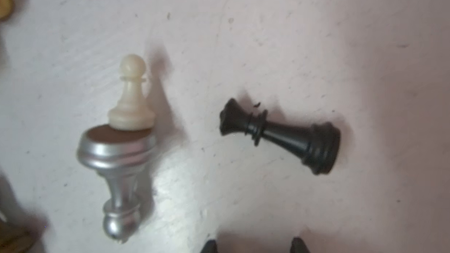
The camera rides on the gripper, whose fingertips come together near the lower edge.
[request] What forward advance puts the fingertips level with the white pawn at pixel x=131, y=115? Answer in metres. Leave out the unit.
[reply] 0.013
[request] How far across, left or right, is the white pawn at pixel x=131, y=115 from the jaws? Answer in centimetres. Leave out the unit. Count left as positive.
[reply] +4.5
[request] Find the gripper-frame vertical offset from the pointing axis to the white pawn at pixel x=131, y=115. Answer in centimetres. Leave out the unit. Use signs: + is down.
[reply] -4.9
